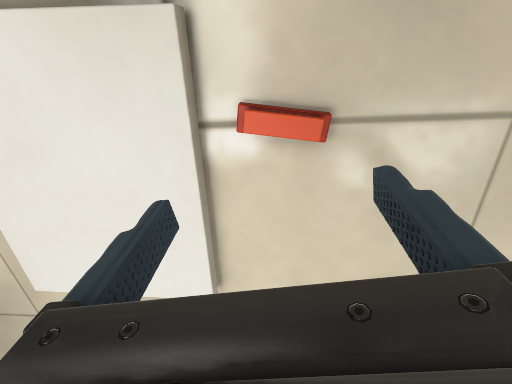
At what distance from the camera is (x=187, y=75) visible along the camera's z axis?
0.331 meters

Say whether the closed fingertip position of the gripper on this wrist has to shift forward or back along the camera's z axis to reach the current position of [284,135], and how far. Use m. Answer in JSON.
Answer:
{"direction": "forward", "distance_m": 0.199}

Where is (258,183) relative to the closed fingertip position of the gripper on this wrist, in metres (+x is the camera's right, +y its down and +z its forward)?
(-0.003, -0.017, 0.265)

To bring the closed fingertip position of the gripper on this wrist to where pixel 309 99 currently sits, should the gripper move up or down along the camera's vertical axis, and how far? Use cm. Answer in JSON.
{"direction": "up", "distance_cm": 12.3}

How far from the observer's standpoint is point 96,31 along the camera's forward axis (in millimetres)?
304

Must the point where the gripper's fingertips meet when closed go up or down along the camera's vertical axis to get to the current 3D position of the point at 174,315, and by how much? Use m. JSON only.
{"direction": "down", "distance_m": 0.024}

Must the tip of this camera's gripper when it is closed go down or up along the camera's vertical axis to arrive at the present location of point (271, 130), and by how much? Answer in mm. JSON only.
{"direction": "up", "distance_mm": 82}

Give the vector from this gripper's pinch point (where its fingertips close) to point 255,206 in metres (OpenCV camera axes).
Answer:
(-0.008, 0.019, 0.285)

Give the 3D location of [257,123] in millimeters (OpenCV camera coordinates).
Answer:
(2, -86, 347)

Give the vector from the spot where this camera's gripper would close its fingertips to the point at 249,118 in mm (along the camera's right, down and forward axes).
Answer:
(-15, -96, 192)

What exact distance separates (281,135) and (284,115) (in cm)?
2.5

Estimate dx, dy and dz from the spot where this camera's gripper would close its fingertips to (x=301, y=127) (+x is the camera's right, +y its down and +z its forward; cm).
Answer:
(5.0, -8.5, 19.3)

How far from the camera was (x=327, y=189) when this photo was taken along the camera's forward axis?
412mm

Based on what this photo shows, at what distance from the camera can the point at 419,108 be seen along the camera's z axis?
1.139ft

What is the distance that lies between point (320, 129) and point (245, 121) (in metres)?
0.094

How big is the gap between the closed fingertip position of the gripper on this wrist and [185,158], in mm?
244

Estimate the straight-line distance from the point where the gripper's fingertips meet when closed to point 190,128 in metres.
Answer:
0.232

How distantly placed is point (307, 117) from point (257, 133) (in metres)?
0.065

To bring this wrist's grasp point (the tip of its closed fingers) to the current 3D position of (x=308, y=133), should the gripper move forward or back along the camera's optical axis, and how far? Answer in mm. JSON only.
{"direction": "forward", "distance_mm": 195}

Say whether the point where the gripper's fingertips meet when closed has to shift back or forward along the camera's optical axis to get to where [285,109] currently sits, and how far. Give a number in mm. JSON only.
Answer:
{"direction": "forward", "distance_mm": 195}
